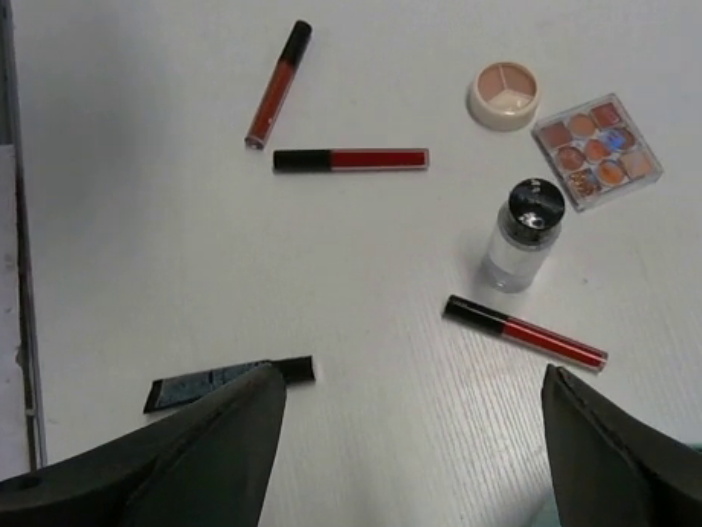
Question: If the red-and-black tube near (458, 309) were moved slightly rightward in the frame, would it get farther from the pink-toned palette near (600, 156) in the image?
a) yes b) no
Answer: b) no

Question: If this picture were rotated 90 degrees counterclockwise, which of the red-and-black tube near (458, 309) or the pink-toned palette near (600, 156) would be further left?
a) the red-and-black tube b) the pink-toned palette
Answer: b) the pink-toned palette

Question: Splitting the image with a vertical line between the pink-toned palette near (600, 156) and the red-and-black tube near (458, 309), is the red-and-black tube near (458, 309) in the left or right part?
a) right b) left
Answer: b) left

